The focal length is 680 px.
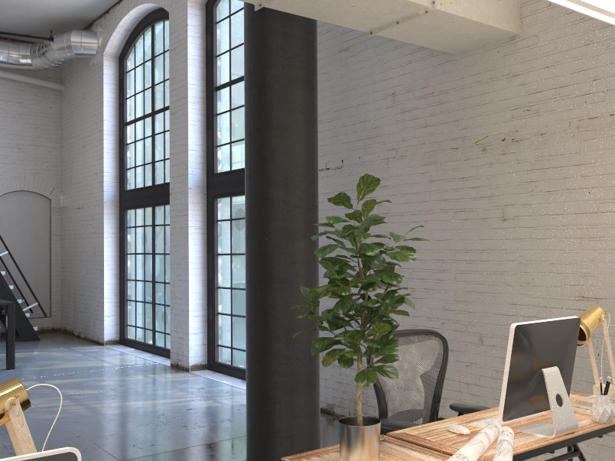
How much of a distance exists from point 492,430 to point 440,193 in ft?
8.96

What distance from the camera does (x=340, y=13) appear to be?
4204 millimetres

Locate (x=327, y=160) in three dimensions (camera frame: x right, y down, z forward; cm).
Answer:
(19, -65, 635)

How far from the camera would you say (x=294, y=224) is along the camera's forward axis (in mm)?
4640

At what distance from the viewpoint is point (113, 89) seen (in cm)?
1123

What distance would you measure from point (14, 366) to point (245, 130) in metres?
5.86

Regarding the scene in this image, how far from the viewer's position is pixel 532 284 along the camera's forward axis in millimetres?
4536

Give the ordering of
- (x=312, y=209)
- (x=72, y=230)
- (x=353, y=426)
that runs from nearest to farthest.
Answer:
(x=353, y=426)
(x=312, y=209)
(x=72, y=230)

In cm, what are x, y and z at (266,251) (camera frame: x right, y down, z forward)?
(-28, 14, 464)

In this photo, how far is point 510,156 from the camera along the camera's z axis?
15.4ft

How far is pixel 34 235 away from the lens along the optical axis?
1271 cm

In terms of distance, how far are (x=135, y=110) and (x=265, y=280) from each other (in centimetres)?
708

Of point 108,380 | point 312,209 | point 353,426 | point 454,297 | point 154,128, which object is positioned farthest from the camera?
point 154,128

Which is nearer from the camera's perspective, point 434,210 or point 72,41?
point 434,210

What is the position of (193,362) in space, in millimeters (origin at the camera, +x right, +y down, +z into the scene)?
(-1443, 1683, 8634)

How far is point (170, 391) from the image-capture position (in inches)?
291

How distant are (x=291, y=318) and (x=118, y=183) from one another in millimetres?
7403

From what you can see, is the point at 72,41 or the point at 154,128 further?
the point at 72,41

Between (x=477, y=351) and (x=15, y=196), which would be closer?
(x=477, y=351)

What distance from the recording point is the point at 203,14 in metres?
8.84

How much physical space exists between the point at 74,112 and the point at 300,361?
925 centimetres

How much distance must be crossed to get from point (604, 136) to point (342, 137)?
8.38 ft

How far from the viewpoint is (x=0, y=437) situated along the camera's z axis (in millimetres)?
5654
